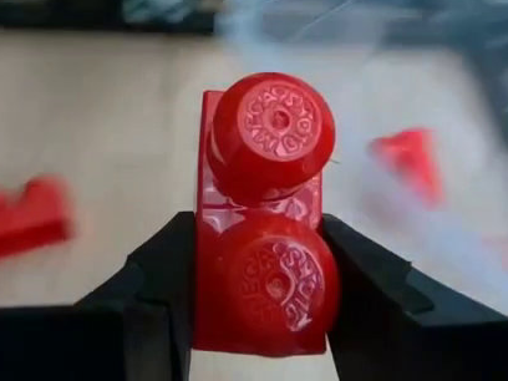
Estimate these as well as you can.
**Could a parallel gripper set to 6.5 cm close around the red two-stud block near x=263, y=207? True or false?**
true

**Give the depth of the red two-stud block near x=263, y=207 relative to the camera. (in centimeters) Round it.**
9

